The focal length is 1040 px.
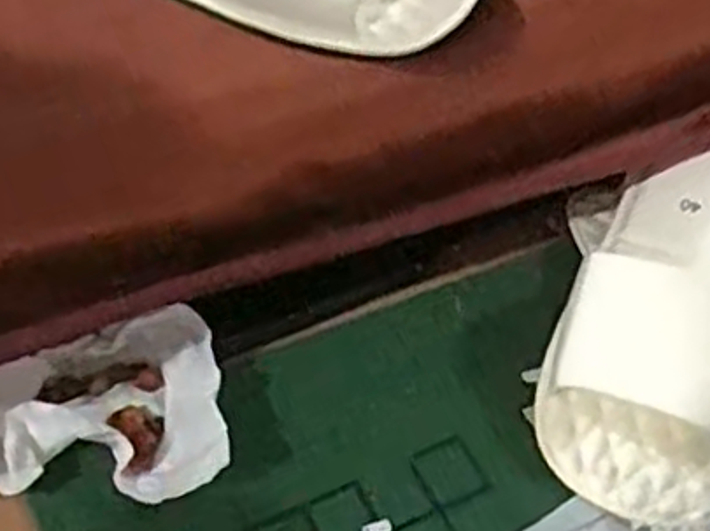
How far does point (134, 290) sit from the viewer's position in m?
0.446

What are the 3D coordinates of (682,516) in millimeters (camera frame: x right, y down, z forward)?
(147, 112, 478)

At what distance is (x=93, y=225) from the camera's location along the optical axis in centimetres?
44.5

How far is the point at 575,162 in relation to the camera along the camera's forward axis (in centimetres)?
53.3

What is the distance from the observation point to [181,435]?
477 mm

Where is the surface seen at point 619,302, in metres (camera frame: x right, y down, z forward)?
(0.126, 0.017, 0.505)

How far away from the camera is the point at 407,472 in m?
0.490

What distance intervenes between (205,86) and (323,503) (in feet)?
0.672

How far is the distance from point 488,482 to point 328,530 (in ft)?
0.261

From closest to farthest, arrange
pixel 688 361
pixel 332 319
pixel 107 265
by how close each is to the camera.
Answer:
pixel 107 265 → pixel 688 361 → pixel 332 319

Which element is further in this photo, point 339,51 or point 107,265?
point 339,51

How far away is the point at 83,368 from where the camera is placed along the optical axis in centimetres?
49.3

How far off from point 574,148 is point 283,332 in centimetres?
17.5

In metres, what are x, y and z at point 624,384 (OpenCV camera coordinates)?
(0.128, 0.057, 0.503)

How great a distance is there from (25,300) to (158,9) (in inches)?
6.79

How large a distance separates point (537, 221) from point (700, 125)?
3.94 inches

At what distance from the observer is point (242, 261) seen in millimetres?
472

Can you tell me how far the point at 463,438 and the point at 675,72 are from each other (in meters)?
0.228

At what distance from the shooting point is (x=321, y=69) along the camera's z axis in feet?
1.640

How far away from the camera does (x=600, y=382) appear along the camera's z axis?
0.505 metres

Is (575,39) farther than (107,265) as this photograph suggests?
Yes

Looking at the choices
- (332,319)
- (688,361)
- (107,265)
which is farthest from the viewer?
(332,319)
